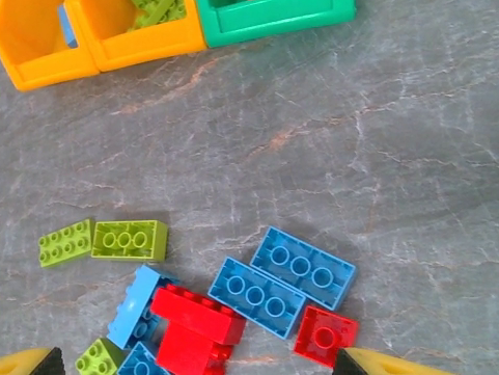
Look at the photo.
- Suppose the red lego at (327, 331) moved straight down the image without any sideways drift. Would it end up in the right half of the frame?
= yes
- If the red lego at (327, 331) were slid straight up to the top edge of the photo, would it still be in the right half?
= yes
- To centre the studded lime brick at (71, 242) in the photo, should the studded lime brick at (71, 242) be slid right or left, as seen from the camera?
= right
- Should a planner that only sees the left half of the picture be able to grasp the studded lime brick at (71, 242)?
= yes
